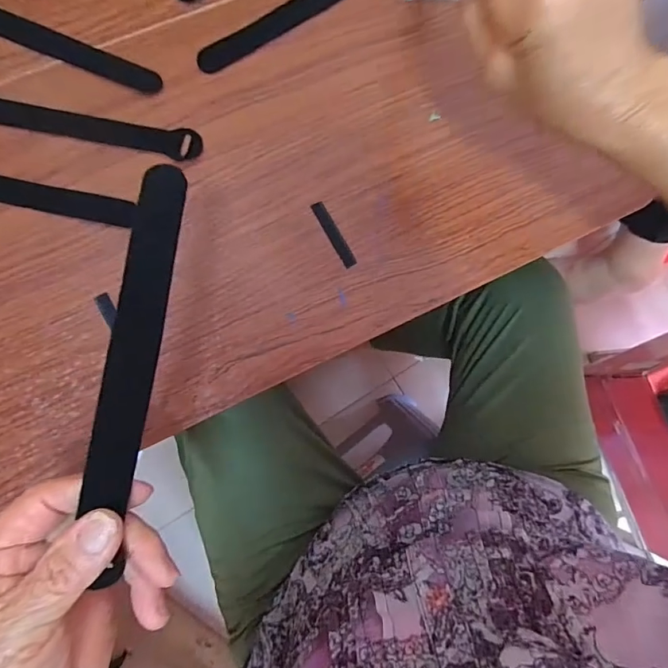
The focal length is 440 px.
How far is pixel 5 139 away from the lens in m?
0.322

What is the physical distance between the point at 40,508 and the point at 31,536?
0.038 ft

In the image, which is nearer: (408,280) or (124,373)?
(124,373)

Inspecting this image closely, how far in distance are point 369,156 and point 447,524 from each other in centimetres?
28.3

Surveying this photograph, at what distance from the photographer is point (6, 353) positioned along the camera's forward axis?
11.89 inches

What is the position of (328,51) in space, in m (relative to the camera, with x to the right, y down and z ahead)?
(-0.004, -0.226, 0.355)

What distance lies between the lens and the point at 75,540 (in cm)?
18.7

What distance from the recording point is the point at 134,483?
0.674ft

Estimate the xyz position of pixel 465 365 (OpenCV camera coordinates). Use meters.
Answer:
(0.148, 0.036, 0.501)

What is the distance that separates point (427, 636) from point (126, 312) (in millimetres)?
230

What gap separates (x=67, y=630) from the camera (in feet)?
0.636

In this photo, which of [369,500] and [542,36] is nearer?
[542,36]

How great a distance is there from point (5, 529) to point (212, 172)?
9.93 inches

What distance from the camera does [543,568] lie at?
248 mm

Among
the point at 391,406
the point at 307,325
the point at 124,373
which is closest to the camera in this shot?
the point at 124,373

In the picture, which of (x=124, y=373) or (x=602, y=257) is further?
(x=602, y=257)

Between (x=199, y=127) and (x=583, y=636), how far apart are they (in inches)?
15.31

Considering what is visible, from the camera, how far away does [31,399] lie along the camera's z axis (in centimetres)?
30.2

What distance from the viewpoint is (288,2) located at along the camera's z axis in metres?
0.355

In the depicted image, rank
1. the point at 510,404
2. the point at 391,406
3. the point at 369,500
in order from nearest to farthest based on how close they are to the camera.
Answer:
1. the point at 369,500
2. the point at 510,404
3. the point at 391,406

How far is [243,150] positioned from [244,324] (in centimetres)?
13.3

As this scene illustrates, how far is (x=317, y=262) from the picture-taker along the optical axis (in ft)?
1.084

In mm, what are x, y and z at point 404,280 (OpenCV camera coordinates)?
(53, -40, 332)
